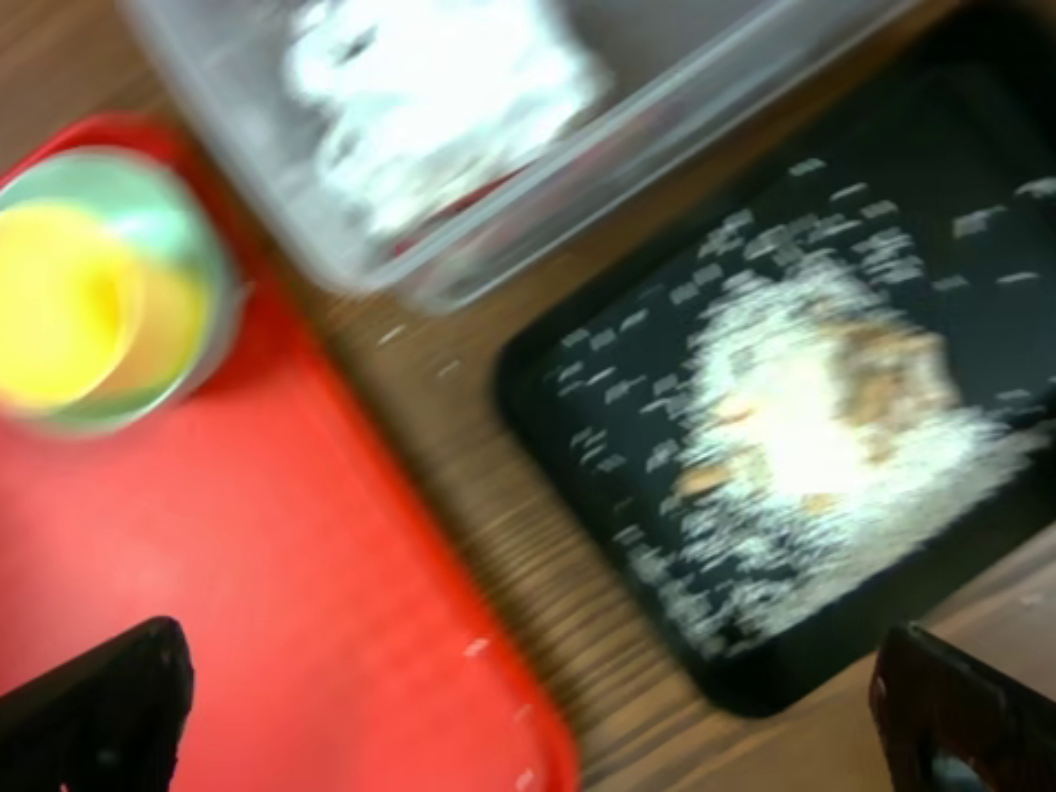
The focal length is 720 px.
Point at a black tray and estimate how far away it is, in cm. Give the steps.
Position in the image: (984, 117)
Edge pixels: (749, 174), (1018, 544)
Apparent size = √((1018 - 749)² + (544 - 174)²) = 457 px
Physical size ≈ 19.2 cm
Distance = focal length × physical size / apparent size = 720 × 19.2 / 457 = 30.2 cm
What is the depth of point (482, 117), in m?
0.296
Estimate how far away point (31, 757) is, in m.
0.066
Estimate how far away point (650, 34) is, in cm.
32.5
